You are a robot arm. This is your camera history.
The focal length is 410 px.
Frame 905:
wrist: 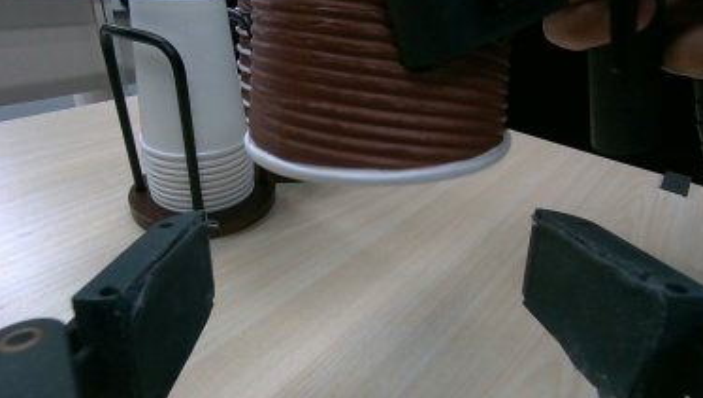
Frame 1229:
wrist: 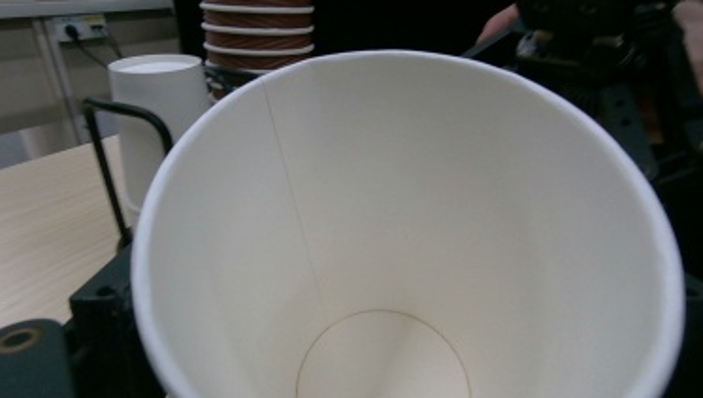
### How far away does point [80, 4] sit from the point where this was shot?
125.9 centimeters

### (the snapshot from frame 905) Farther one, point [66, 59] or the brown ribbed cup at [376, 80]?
Point [66, 59]

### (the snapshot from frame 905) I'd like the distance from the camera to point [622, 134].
21.2 centimeters

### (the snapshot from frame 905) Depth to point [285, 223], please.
29.7 centimeters

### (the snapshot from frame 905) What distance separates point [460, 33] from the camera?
9.3 centimeters

